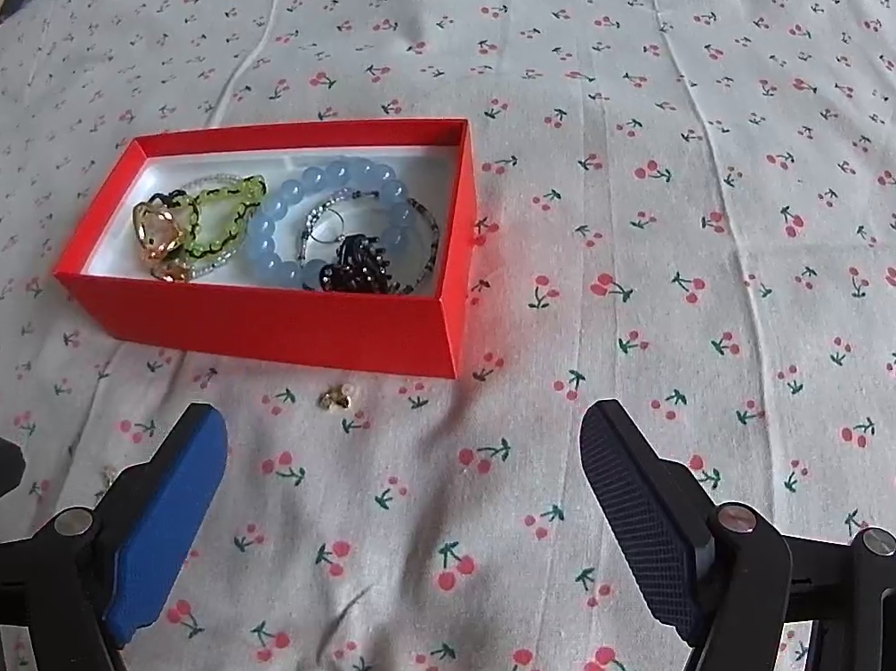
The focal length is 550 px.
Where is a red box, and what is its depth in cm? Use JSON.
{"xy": [270, 324], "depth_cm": 20.3}
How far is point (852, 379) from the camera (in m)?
0.17
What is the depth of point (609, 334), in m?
0.21
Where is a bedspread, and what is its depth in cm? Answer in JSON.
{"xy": [759, 262], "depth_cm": 21.1}
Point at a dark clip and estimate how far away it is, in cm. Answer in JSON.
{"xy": [359, 267], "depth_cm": 18.7}
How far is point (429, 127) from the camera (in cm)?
22.9
